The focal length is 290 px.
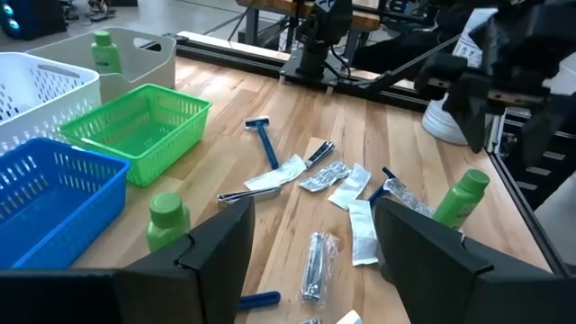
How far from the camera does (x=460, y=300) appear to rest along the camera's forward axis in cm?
6.3

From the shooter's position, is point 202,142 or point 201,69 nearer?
point 202,142

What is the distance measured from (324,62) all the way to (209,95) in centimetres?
26.2

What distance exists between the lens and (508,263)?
61 millimetres

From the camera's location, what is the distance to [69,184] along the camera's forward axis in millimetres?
323

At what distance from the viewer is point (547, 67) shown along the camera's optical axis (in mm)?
298

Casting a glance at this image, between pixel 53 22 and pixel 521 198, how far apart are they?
13.653 feet

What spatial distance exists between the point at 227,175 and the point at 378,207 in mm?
304

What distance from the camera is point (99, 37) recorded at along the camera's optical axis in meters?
0.452

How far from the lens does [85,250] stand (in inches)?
10.78

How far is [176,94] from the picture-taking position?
0.425m

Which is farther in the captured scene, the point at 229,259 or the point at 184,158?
the point at 184,158

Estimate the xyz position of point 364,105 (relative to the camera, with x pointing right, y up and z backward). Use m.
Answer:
(0.157, 0.126, -0.621)

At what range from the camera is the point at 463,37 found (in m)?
0.479

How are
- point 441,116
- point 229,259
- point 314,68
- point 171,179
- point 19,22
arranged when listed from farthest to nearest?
1. point 19,22
2. point 314,68
3. point 441,116
4. point 171,179
5. point 229,259

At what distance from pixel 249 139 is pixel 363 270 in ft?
0.851

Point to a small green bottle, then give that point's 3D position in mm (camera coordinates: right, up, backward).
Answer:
(166, 219), at (-88, -38, -206)

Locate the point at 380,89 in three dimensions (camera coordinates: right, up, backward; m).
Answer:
(0.192, 0.161, -0.623)
